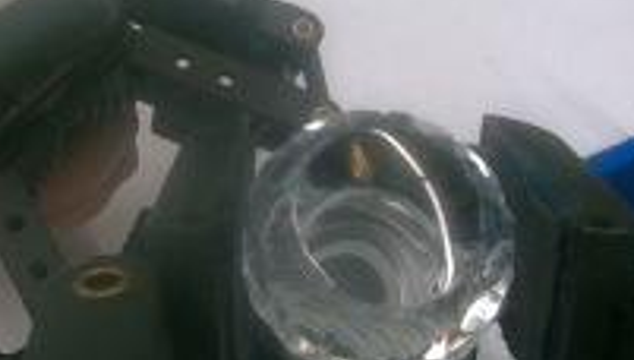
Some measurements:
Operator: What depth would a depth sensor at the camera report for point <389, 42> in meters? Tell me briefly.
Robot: Looks like 0.338 m.
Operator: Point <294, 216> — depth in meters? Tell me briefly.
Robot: That's 0.088 m.
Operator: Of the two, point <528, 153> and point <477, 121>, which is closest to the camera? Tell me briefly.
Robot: Closer: point <528, 153>
